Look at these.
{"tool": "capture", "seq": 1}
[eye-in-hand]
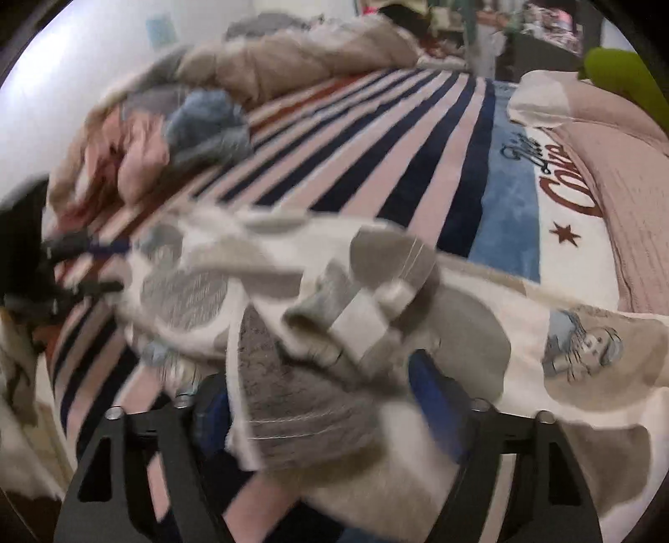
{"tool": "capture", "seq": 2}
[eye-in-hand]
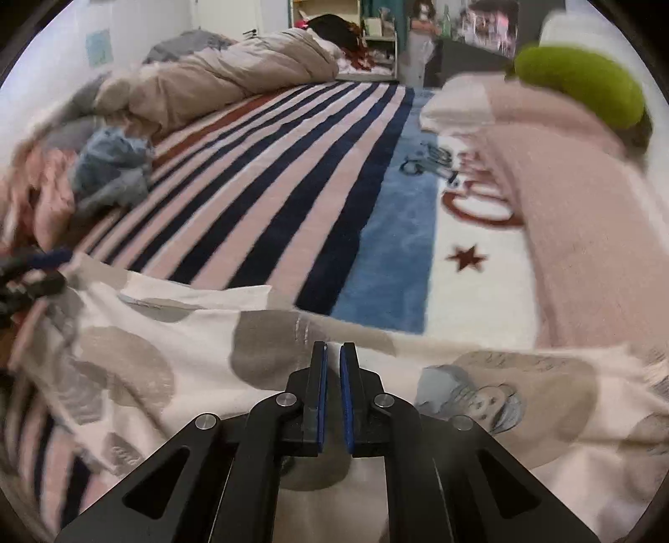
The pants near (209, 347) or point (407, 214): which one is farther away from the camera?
point (407, 214)

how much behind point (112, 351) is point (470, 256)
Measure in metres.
0.073

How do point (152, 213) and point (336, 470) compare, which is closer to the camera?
point (336, 470)

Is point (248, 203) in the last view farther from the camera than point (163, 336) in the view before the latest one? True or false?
True

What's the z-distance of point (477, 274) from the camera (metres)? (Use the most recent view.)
0.196

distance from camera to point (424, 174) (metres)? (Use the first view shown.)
0.258

